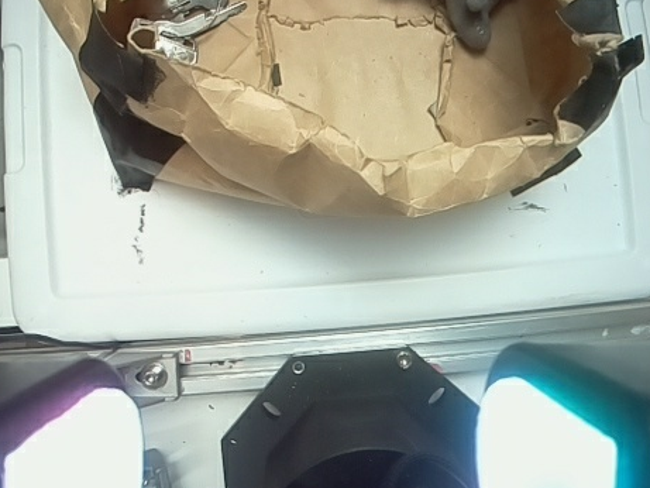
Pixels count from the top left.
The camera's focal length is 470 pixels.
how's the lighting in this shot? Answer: it's bright overall, and the gripper fingertips are blown out to white with purple and teal tints around them.
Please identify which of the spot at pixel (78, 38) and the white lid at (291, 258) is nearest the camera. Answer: spot at pixel (78, 38)
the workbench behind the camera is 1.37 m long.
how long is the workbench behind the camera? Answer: it's 1.37 m long.
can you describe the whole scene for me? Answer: an open brown paper bag with crumpled edges and black tape sits on a white plastic surface, with a shiny silver object and something dark grey inside it. below that there's a metal rail and a black mounting plate. two gripper fingertips with bright, glowing faces poke in at the bottom corners.
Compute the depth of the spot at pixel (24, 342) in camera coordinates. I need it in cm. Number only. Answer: 30.0
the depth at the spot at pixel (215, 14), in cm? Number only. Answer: 28.0
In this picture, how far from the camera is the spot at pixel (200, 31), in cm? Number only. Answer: 28.1
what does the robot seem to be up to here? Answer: it looks like it's reaching toward an open paper bag, maybe to pick things out or drop them in.
